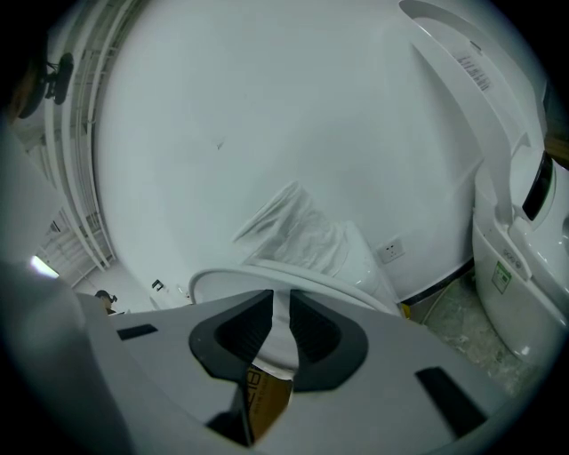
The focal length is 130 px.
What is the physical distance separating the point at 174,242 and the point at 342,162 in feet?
2.812

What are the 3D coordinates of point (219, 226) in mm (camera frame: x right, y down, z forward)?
(-248, 3, 481)

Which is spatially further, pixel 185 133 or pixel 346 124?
pixel 185 133

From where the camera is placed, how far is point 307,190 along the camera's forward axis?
35.1 centimetres

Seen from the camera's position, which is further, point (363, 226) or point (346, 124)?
point (363, 226)

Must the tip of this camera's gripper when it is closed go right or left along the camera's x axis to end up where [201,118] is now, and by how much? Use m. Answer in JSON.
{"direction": "left", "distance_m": 0.250}

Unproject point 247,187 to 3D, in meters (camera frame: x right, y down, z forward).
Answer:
(-0.110, -0.114, 0.385)

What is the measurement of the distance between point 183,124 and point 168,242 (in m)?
0.643

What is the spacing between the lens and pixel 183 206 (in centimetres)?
48.6

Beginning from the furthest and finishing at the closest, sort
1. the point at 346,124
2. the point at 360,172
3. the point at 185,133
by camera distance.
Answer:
the point at 185,133, the point at 360,172, the point at 346,124

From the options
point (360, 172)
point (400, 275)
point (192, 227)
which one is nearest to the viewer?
point (360, 172)

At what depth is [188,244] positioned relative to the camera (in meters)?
0.594

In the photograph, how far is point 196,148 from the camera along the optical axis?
1.183ft

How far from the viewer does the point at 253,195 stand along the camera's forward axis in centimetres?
39.2

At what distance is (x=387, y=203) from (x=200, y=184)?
0.592 metres

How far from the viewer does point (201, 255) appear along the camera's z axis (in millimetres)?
599

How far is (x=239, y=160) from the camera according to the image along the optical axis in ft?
1.154

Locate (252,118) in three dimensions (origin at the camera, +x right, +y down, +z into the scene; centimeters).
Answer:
(-8.5, -27.9, 29.2)

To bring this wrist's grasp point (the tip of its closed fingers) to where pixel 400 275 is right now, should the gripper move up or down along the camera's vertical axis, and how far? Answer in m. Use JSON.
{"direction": "down", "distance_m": 0.142}

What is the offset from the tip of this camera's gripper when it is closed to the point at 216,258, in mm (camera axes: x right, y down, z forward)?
(-307, 99, 468)

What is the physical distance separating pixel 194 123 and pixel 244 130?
193mm

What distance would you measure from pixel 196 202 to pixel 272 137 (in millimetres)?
365

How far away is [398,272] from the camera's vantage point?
0.399 metres

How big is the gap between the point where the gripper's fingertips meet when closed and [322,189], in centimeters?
29.7

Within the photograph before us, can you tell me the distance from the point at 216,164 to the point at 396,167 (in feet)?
1.671

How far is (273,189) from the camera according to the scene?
14.62 inches

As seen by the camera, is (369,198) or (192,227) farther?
(192,227)
